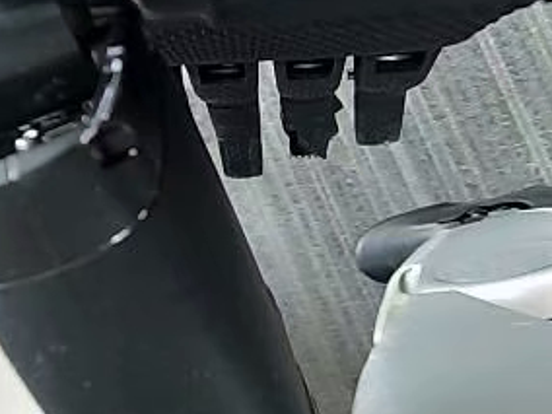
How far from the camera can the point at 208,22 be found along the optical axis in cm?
5.8

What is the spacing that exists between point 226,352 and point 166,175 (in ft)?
0.081

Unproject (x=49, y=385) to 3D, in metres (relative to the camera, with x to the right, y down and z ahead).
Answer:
(-0.028, 0.022, 0.068)

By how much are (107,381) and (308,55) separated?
0.047 metres

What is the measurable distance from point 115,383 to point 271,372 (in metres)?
0.022

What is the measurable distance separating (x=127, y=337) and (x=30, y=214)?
1.9 centimetres

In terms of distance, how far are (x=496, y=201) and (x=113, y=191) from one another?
0.561m

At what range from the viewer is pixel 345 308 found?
0.612 m

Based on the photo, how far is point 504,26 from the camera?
571mm

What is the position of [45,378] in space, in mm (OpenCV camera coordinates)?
(-28, 20, 68)

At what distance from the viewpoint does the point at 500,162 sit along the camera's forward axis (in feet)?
1.893

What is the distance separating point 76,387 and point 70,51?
3.9cm

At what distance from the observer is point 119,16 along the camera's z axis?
0.058 m

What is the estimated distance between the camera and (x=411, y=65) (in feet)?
0.359

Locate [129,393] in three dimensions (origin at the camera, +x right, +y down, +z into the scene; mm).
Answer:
(-18, 23, 70)

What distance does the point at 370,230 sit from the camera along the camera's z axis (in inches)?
23.37

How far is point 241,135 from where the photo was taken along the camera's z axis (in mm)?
149

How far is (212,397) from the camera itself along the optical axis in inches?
2.92
